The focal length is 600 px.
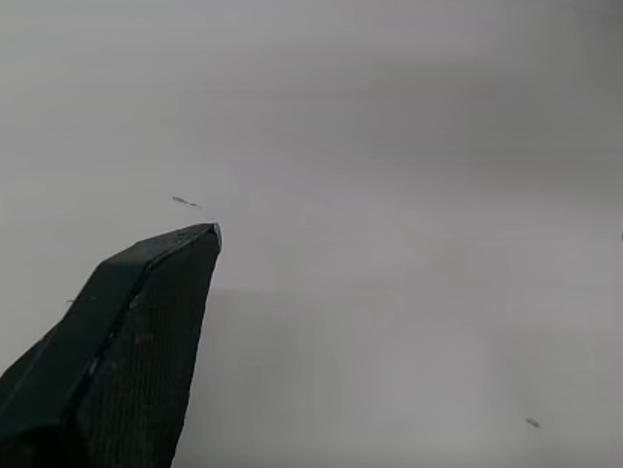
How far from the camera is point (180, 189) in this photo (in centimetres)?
14.9

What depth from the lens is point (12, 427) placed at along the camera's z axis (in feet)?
0.20

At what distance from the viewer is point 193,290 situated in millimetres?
92

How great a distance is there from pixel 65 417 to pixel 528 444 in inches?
3.96

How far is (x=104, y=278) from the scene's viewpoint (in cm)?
7.6

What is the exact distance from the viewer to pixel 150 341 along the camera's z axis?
76mm

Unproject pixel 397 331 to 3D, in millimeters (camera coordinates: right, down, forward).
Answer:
(20, 22, 139)

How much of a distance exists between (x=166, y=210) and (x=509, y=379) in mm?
89

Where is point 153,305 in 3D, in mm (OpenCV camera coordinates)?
(-19, 9, 76)

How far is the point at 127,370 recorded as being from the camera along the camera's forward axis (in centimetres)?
7.0

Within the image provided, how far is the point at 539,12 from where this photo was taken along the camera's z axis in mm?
285

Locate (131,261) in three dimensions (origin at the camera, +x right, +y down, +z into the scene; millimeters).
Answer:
(-23, 3, 78)

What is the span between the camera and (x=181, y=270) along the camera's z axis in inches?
3.39

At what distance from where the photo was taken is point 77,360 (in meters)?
0.06
